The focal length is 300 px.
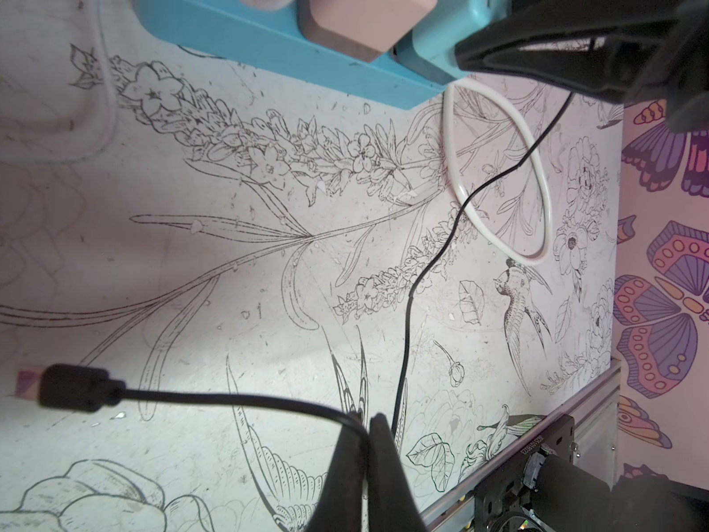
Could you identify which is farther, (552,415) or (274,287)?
(552,415)

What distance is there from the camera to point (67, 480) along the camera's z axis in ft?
0.413

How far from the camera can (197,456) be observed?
15.1 centimetres

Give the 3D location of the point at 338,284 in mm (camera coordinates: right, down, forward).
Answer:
(-10, 11, 187)

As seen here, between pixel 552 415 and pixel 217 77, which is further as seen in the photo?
pixel 552 415

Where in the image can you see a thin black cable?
(232,399)

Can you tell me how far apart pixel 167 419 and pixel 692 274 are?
644 mm

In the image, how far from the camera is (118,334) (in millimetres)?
131

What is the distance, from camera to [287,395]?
0.174 meters

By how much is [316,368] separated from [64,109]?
0.157 meters

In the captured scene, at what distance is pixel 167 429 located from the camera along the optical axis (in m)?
0.143

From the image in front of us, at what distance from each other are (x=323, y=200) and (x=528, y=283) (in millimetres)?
256

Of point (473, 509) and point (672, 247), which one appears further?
point (672, 247)

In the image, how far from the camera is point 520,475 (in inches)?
12.33

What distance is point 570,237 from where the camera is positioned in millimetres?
366

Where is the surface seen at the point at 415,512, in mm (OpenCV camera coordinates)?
(13, 47, 61)

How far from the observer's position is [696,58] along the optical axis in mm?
97

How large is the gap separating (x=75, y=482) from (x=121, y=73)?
0.515 ft
